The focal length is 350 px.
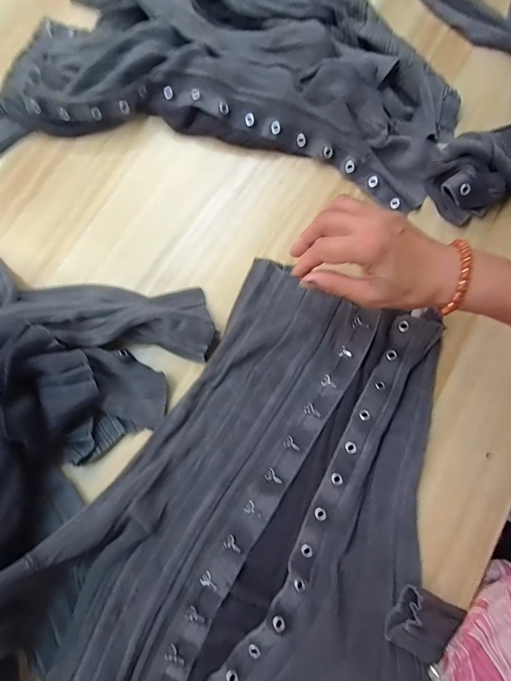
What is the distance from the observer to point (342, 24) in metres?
0.444

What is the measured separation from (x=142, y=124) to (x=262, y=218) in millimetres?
192

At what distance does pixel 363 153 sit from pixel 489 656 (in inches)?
18.48

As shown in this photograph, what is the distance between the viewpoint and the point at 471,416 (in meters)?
0.379

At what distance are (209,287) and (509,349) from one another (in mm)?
330

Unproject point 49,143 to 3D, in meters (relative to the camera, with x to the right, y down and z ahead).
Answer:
(-0.257, -0.244, 0.436)

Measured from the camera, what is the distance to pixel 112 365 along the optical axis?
0.355 meters

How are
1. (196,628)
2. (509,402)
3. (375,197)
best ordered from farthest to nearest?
(375,197)
(509,402)
(196,628)

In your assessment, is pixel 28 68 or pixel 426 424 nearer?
pixel 426 424

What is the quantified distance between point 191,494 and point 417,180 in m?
0.439

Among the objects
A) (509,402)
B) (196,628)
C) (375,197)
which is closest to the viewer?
(196,628)

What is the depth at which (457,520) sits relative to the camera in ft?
1.182

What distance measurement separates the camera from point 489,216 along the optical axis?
430 mm

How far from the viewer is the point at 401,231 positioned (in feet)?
0.947

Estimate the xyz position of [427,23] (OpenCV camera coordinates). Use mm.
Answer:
(234, -431, 497)

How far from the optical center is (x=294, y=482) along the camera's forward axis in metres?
0.357

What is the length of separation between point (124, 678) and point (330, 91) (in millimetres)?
617

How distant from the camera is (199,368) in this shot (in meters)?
0.386

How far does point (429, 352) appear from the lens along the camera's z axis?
0.382m

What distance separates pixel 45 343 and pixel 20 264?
144 millimetres

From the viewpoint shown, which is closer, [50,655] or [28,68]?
[50,655]

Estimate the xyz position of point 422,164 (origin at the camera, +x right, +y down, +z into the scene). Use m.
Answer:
(0.199, -0.210, 0.432)

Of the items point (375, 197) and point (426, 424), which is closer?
point (426, 424)
